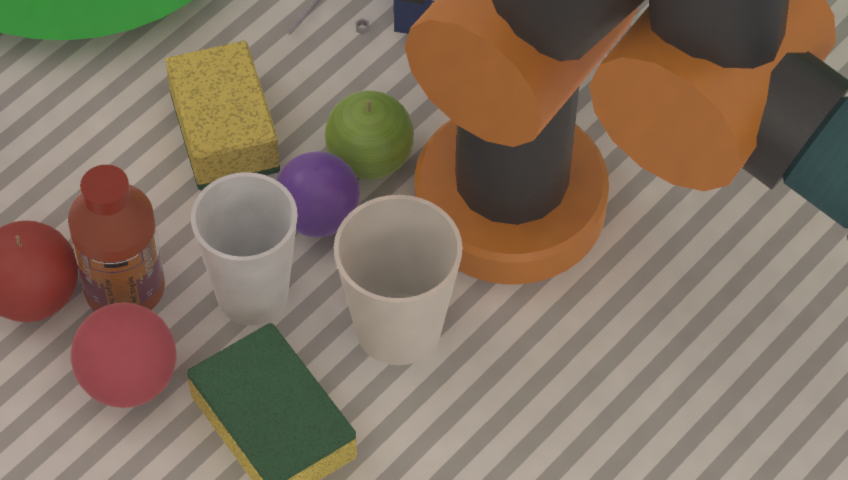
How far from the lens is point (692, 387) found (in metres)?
1.456

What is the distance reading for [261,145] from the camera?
59.64 inches

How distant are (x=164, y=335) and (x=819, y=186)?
0.426 m

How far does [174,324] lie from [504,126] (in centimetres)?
27.5

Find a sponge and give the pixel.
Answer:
[222, 113]

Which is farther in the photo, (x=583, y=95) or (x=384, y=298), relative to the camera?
(x=583, y=95)

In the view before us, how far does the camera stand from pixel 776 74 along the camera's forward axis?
1.246 metres

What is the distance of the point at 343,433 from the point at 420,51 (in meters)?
0.243

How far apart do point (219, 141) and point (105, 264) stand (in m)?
0.136

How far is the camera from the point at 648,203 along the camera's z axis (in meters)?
1.535

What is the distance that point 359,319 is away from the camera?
142.4 cm

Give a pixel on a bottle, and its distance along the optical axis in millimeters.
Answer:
(115, 241), 1410 millimeters

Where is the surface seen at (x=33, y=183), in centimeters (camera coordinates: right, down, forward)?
(-26.8, -3.9, 154.1)

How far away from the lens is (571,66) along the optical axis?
1.336 meters

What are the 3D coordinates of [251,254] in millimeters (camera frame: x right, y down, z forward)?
(-114, 10, 1491)

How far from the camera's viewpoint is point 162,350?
140.8 centimetres

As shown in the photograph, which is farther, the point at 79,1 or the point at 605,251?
the point at 79,1

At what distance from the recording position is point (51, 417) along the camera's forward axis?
144.1 centimetres

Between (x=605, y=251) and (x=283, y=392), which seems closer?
(x=283, y=392)
